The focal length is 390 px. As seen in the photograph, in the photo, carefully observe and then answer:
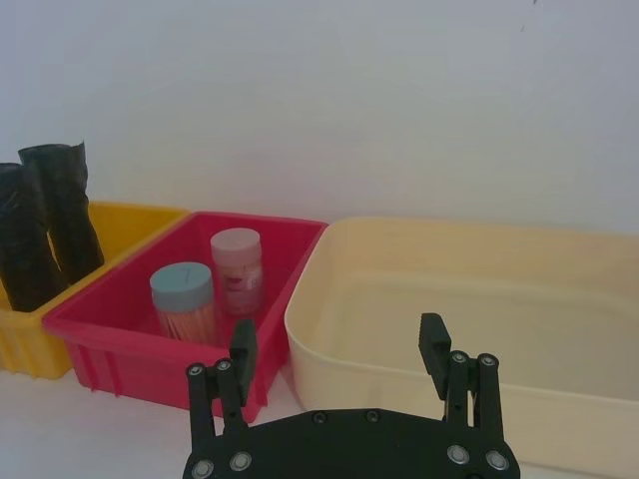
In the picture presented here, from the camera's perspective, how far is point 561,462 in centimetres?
24.0

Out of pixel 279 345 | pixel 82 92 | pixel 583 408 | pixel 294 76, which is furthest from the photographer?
pixel 82 92

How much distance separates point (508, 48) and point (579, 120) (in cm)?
9.7

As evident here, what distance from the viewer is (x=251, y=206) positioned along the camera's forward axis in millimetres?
534

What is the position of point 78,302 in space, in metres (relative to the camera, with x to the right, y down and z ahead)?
(-0.195, 0.051, 0.318)

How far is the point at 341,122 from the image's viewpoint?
447 millimetres

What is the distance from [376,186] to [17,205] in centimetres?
35.9

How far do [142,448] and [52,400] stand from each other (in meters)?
0.095

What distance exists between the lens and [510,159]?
409 mm

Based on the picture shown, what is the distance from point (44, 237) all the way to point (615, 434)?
0.462 meters

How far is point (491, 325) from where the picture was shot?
38.6 cm

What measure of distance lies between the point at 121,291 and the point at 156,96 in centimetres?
26.8

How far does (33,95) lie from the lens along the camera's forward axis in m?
0.541

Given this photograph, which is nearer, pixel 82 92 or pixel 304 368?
pixel 304 368

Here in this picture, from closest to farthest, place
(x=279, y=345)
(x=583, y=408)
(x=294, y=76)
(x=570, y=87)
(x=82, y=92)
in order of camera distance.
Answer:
(x=583, y=408) → (x=279, y=345) → (x=570, y=87) → (x=294, y=76) → (x=82, y=92)

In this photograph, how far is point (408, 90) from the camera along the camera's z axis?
40.7 cm

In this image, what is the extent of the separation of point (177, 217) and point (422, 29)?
13.70 inches

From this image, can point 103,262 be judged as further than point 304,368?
Yes

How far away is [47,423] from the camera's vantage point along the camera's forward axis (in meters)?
0.296

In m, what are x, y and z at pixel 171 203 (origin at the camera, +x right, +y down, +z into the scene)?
(-0.211, -0.053, 0.567)

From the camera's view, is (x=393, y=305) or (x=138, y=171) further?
(x=138, y=171)

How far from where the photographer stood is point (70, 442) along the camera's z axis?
283mm

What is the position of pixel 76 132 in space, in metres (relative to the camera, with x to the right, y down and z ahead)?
(-0.341, -0.153, 0.552)
